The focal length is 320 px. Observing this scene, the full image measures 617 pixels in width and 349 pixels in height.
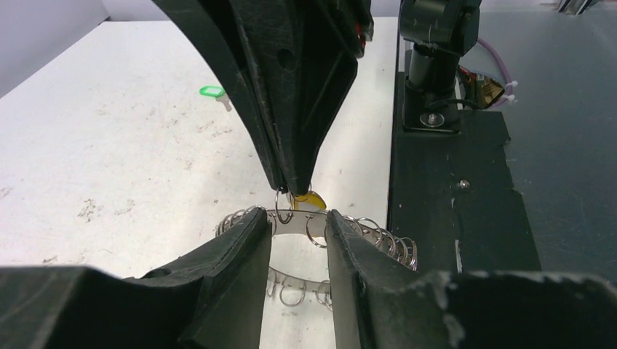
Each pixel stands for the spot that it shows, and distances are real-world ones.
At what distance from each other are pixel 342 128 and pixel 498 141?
193 mm

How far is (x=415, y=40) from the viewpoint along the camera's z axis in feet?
1.24

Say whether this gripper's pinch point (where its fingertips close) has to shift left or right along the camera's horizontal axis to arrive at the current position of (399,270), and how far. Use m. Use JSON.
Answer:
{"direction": "right", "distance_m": 0.027}

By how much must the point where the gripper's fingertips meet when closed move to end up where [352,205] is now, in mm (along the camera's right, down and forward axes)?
(55, 13, 196)

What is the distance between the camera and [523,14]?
58.1 centimetres

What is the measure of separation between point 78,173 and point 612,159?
2.157ft

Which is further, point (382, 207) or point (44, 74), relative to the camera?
point (44, 74)

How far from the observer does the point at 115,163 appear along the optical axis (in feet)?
1.40

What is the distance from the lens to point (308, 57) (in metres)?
0.13

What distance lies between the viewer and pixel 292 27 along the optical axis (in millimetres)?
108

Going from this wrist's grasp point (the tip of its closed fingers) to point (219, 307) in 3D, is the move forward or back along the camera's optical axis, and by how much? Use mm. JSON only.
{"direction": "back", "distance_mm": 79}

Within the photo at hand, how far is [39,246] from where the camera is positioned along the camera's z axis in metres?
0.35

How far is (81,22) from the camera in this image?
74.3cm

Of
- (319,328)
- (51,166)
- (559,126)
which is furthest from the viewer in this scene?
(51,166)

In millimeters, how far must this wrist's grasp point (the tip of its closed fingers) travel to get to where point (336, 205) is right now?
202

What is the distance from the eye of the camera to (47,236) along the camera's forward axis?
35.8cm

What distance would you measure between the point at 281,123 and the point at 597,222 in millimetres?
342

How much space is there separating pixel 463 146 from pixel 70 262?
0.46 meters

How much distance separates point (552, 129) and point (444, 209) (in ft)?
0.64

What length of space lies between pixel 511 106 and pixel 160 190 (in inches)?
18.53

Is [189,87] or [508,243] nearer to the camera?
[508,243]

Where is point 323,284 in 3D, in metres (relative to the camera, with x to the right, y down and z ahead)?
(0.015, 0.095, 0.282)

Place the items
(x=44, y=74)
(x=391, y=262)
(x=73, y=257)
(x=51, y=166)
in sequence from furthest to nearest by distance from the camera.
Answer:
1. (x=44, y=74)
2. (x=51, y=166)
3. (x=73, y=257)
4. (x=391, y=262)

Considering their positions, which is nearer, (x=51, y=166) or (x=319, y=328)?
(x=319, y=328)

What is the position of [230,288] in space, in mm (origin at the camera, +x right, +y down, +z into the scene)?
(-19, 28, 79)

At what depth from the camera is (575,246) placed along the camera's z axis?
0.29 metres

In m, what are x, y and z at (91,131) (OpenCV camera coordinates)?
(-0.332, -0.073, 0.480)
